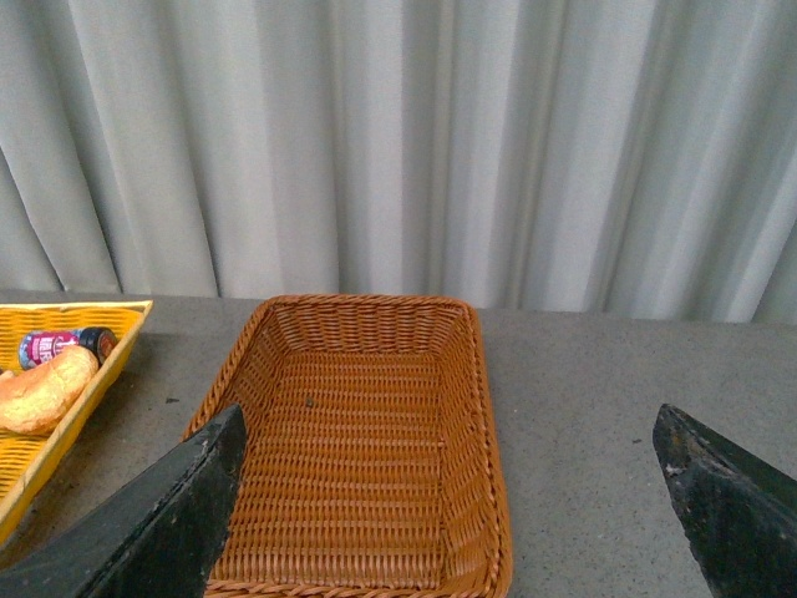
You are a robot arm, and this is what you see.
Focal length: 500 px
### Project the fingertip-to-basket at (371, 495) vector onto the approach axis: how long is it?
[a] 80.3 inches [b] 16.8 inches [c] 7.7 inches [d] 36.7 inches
c

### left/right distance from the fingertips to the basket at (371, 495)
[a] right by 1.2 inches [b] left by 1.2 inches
b

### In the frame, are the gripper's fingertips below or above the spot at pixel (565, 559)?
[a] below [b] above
b

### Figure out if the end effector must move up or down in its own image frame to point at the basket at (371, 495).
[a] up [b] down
b

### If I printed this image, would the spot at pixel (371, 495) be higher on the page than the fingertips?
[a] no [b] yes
a

